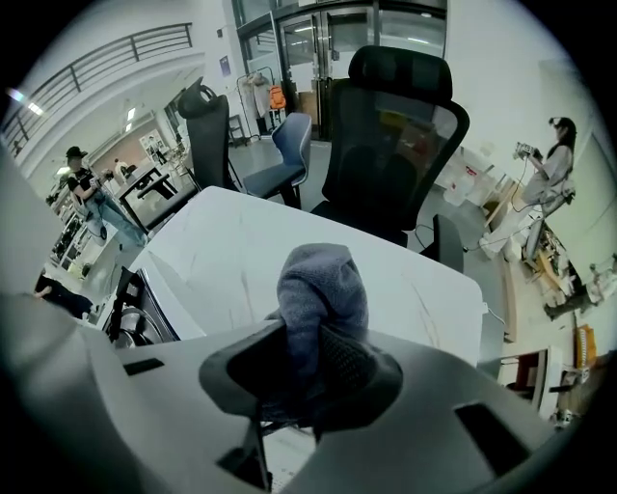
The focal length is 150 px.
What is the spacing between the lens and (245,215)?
282 mm

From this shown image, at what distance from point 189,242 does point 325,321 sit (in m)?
0.313

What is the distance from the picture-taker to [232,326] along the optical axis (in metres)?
0.169

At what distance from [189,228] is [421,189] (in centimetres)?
75.8

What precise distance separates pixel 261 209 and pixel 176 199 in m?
0.396

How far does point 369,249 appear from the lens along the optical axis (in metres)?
0.214

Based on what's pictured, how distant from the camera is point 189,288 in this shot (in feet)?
0.665

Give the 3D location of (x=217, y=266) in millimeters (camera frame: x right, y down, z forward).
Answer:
(-146, 27, 222)

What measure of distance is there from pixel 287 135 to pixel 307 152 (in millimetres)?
257

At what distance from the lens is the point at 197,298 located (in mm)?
193

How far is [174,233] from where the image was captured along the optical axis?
0.284 metres

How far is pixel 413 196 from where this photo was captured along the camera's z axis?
0.484 metres

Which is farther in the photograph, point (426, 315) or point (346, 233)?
point (346, 233)

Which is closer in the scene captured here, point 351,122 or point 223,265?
point 223,265

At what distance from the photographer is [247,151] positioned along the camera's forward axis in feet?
8.865

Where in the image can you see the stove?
(130,310)

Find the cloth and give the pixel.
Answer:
[323,281]

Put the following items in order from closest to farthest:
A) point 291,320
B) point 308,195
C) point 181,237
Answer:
point 291,320
point 181,237
point 308,195

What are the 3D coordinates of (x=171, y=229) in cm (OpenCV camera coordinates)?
(-34.1, -5.5, 29.2)
